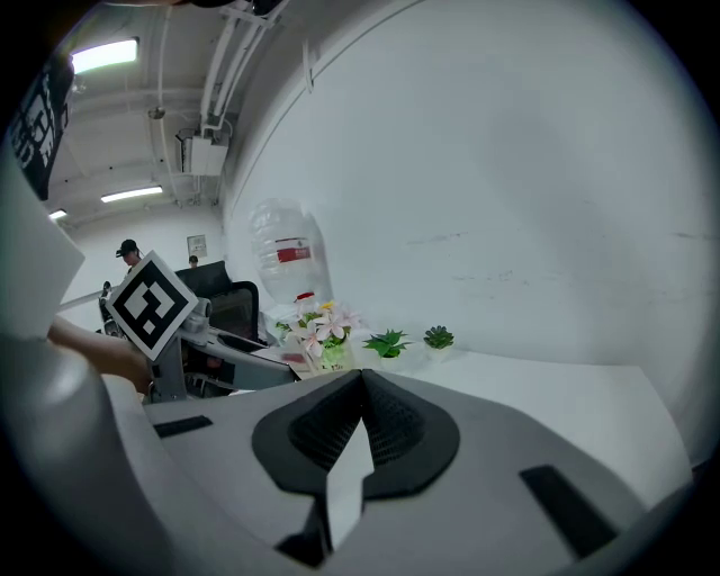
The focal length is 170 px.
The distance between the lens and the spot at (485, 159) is 31 centimetres.
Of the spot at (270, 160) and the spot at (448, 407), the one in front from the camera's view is the spot at (448, 407).
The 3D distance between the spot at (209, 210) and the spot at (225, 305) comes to 460 centimetres.
